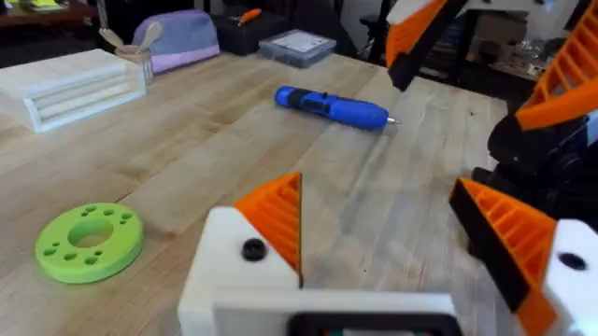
Length of the straight line joining the spot at pixel (x=493, y=252) and the screwdriver at (x=332, y=105)? Answer: Around 0.489 meters.
I want to know how far the screwdriver at (x=332, y=105) is from the camera. Answer: Around 0.598 meters.
depth from camera for the spot at pixel (x=493, y=252) Answer: Around 0.133 meters.
Check: the spot at pixel (x=281, y=160) nearer than 0.26 meters to camera? True or false? Answer: False.
